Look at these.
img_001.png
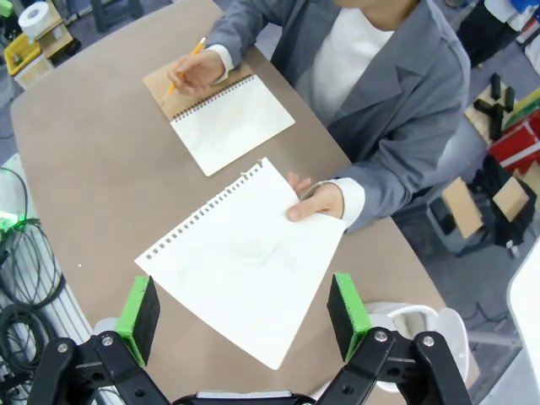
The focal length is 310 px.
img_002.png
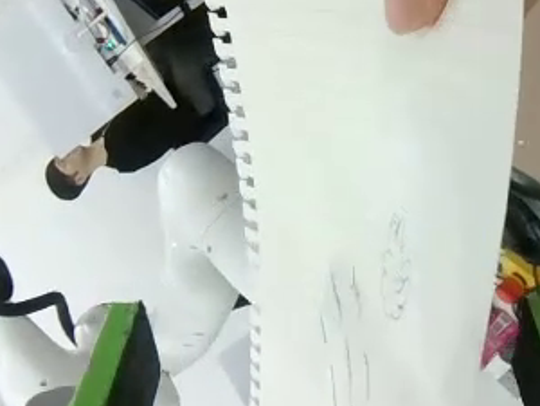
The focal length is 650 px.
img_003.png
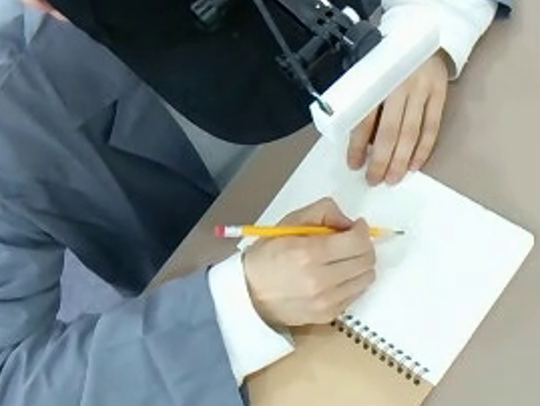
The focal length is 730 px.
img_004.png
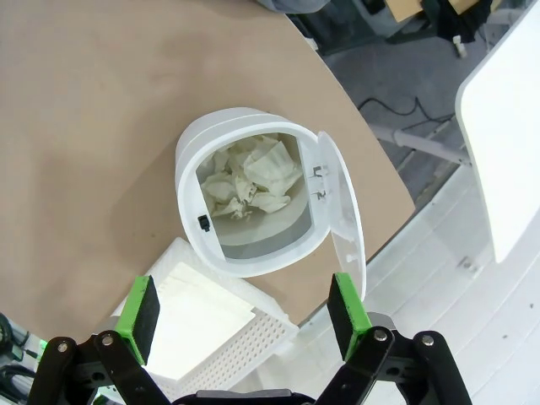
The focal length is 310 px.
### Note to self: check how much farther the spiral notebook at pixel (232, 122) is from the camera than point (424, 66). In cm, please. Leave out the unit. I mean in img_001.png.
18.3

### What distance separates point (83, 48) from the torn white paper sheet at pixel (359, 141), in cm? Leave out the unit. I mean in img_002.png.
235.8

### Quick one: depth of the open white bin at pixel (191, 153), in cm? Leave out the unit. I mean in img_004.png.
22.7

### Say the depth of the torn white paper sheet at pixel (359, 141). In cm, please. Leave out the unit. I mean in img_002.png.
18.6

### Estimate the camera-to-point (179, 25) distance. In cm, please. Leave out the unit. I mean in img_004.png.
28.0

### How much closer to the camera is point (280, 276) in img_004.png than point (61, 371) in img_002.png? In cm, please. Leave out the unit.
37.8

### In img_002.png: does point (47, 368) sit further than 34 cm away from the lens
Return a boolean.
true

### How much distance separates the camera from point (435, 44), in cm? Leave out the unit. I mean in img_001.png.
37.6

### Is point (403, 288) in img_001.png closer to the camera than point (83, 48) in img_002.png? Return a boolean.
true

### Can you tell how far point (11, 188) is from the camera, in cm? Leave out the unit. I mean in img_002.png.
325.2

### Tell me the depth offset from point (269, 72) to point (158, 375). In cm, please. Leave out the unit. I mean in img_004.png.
13.4

